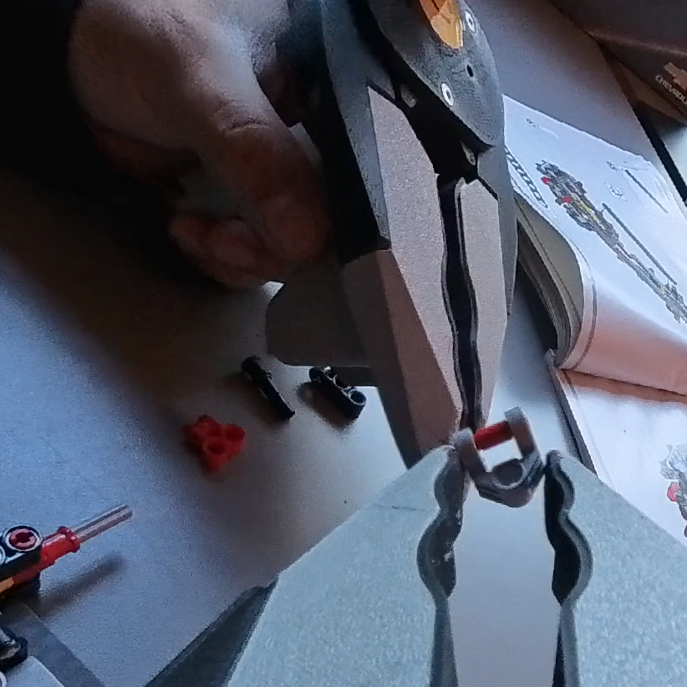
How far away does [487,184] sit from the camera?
0.748ft

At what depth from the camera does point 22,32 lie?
261 mm

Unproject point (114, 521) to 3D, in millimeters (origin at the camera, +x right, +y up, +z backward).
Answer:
(-58, -48, -188)

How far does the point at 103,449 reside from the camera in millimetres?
218

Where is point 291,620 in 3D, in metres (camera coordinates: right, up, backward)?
(-0.007, -0.037, -0.087)

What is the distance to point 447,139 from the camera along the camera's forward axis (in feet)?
0.726

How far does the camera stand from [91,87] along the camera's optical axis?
25.6 cm

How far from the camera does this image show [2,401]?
220 millimetres

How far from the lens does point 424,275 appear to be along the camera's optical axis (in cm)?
18.2

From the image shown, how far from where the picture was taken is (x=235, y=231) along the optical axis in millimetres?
242

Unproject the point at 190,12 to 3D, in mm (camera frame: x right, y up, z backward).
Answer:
(-37, 86, -234)

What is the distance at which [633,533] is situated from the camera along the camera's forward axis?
9.6 centimetres
